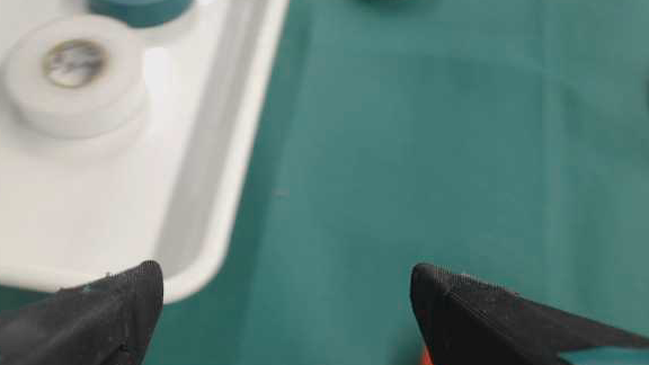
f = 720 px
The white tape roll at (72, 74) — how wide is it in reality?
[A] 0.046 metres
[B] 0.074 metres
[B]
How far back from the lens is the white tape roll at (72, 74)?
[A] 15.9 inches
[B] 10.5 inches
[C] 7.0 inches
[A]
